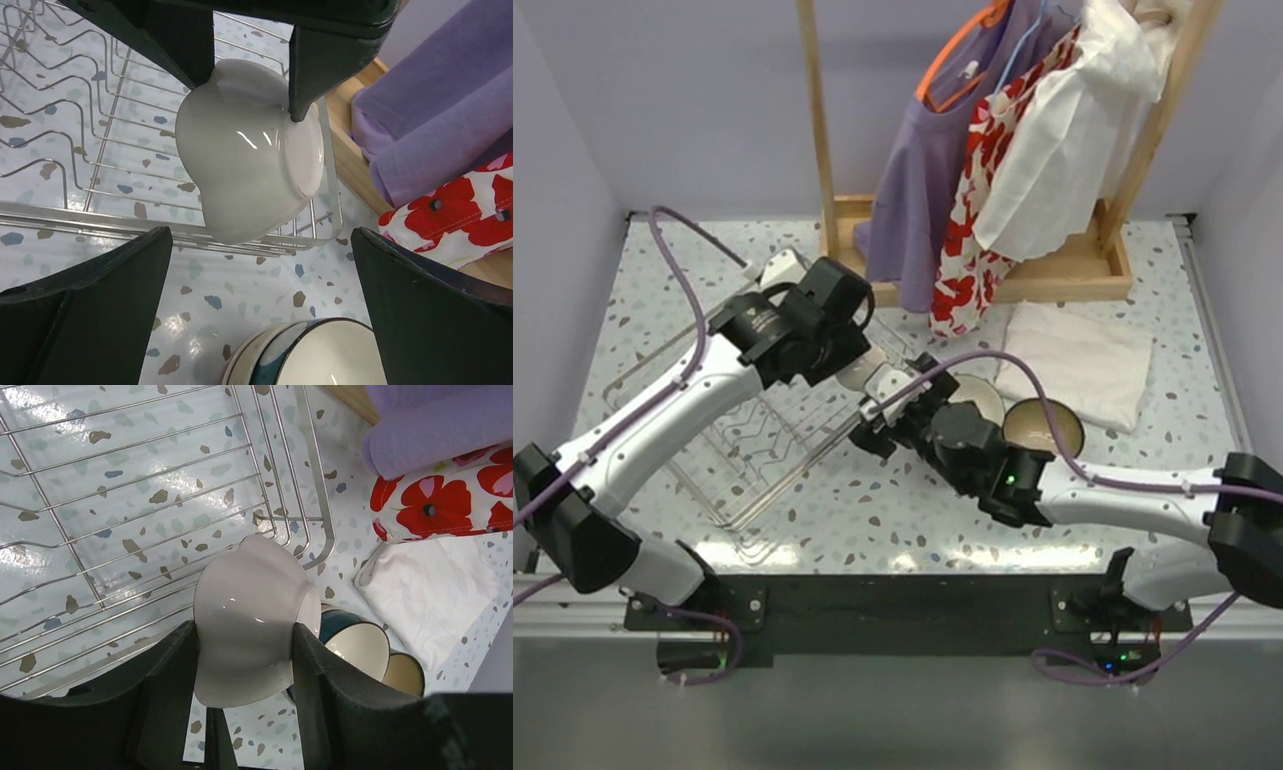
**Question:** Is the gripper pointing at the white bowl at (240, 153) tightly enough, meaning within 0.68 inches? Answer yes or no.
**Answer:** No

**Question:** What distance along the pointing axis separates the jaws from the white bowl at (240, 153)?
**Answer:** About 0.6 inches

